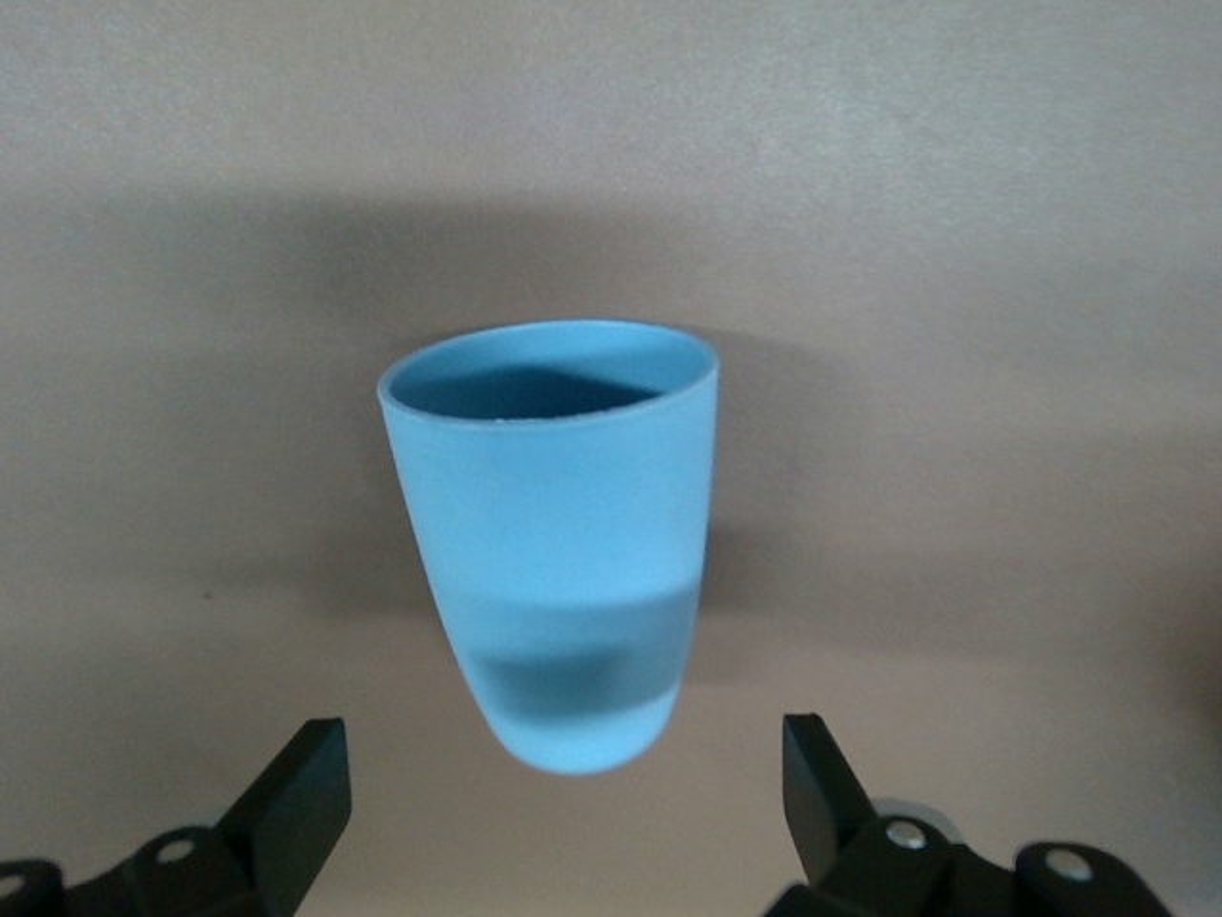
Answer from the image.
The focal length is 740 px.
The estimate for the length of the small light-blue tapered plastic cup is five inches.
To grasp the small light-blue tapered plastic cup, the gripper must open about three inches.
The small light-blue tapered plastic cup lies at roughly six inches from the camera.
